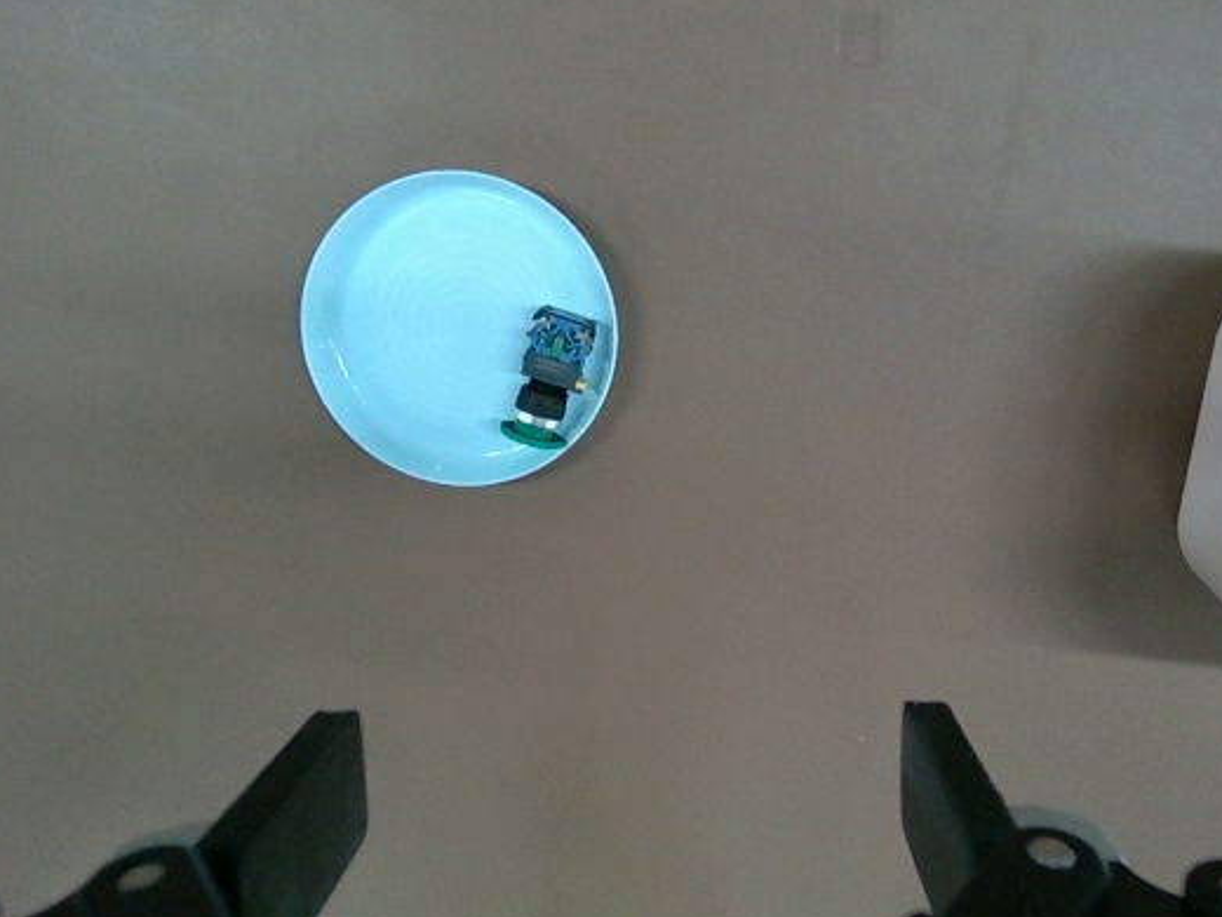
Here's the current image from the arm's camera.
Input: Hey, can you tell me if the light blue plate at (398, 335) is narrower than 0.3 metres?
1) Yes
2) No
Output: 1
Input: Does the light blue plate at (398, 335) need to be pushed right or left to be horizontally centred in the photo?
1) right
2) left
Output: 1
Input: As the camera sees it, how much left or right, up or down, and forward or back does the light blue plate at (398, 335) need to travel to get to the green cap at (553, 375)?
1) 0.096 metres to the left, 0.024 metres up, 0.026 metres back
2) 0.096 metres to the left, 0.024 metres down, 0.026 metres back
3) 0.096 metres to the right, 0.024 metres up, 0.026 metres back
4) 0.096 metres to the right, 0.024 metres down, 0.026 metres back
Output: 4
